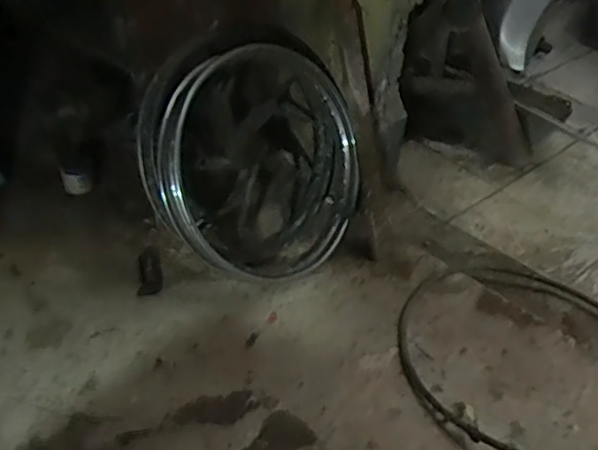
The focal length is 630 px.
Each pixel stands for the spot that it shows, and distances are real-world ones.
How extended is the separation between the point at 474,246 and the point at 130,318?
2.472 ft

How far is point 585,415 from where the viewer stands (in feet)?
3.396

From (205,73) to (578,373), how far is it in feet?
2.717

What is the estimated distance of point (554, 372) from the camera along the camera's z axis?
1.092 meters

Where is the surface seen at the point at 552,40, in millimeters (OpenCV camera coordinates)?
(847, -616, 2107)

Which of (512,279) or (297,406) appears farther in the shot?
(512,279)

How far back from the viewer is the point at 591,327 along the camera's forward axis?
125.3cm

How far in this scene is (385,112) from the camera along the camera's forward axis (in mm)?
1272

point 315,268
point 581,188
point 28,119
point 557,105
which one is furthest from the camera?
point 557,105

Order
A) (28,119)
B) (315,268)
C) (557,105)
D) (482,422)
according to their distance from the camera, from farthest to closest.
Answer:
(557,105) > (28,119) > (315,268) > (482,422)

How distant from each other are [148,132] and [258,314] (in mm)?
396

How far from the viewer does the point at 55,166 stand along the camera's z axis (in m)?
1.356

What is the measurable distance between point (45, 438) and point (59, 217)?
0.509 metres

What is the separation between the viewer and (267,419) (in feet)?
3.316

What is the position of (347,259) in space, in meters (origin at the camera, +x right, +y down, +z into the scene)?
(0.097, 0.068, 1.266)

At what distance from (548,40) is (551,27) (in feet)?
0.224

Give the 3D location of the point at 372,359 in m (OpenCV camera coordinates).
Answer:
(0.130, 0.236, 1.109)

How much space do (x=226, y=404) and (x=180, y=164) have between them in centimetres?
41.9

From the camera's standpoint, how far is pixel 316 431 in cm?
99.9

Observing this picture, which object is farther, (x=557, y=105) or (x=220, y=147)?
(x=557, y=105)

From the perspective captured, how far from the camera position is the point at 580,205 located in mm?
1548

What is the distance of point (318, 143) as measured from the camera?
1309mm

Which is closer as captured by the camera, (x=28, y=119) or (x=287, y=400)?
(x=287, y=400)
